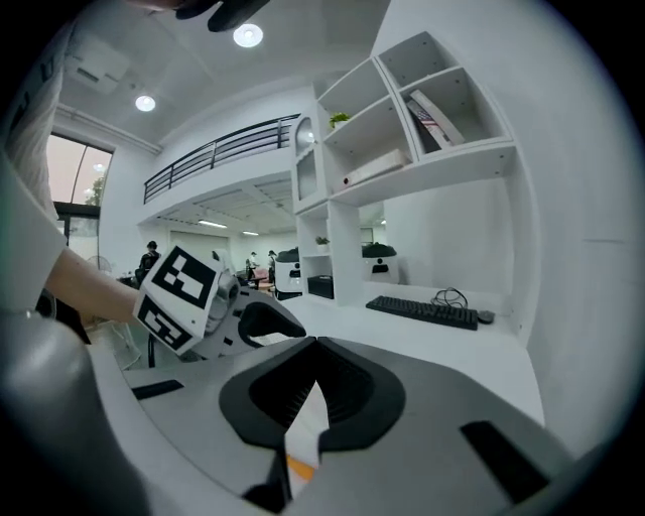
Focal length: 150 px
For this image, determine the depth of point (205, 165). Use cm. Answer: 250 cm
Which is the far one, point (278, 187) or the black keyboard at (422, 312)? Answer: point (278, 187)
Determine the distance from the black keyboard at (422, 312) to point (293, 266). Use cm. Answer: 115 cm
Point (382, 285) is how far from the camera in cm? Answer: 75 cm
